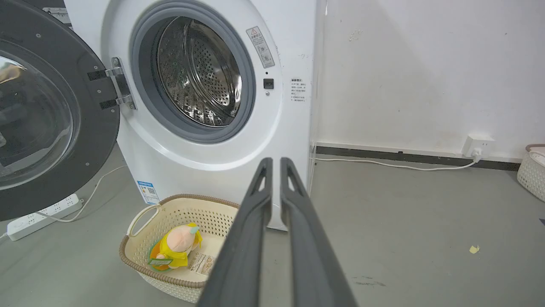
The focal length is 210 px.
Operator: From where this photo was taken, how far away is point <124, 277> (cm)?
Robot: 58.5 centimeters
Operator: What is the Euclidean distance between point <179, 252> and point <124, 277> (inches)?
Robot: 8.9 inches
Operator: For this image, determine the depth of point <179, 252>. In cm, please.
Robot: 52.7 centimeters
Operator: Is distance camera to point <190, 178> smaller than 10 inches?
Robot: no
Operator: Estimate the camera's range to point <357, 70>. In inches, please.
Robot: 34.4 inches
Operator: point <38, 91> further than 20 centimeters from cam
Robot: yes
